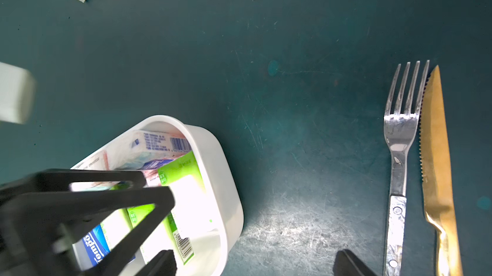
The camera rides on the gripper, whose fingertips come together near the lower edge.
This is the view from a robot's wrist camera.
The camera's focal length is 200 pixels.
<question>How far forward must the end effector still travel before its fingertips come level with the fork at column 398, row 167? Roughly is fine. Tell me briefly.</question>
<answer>9 cm from the fingertips.</answer>
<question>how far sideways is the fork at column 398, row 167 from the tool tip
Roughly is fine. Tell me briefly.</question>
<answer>Looks like 13 cm to the right.</answer>
